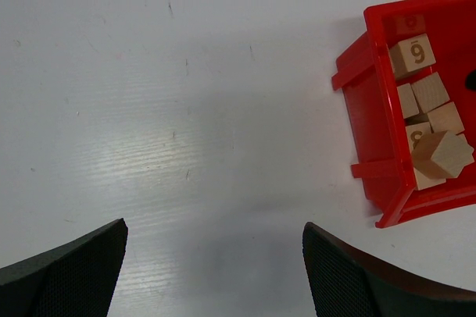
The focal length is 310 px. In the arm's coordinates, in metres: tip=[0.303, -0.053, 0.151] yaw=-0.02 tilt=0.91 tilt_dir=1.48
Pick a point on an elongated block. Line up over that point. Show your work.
Elongated block: at (412, 55)
Spot straight below the gripper: (205, 212)
Error right in the picture ≈ 0.187 m
Error up in the picture ≈ 0.146 m
Picture right, in the arm's axes = (cos(yaw), sin(yaw)) = (cos(-0.02), sin(-0.02)) = (1.000, -0.020)
Picture up, in the arm's axes = (-sin(yaw), cos(yaw)) = (0.020, 1.000)
Move = error right · picture right + error up · picture up = 0.187 · (1.000, -0.020) + 0.146 · (0.020, 1.000) = (0.190, 0.142) m
Target = tip + move = (0.303, -0.053) + (0.190, 0.142) = (0.493, 0.089) m
Distance to move = √(0.190² + 0.142²) = 0.237 m
Already lined up (within 0.02 m)? 0.237 ≥ 0.02, so no
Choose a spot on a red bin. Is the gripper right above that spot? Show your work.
Red bin: at (365, 78)
Spot straight below the gripper: (205, 212)
Error right in the picture ≈ 0.132 m
Error up in the picture ≈ 0.115 m
Picture right, in the arm's axes = (cos(yaw), sin(yaw)) = (cos(-0.02), sin(-0.02)) = (1.000, -0.020)
Picture up, in the arm's axes = (-sin(yaw), cos(yaw)) = (0.020, 1.000)
Move = error right · picture right + error up · picture up = 0.132 · (1.000, -0.020) + 0.115 · (0.020, 1.000) = (0.134, 0.112) m
Target = tip + move = (0.303, -0.053) + (0.134, 0.112) = (0.437, 0.059) m
Distance to move = √(0.134² + 0.112²) = 0.175 m
Lined up (within 0.02 m)? 0.175 ≥ 0.02, so no
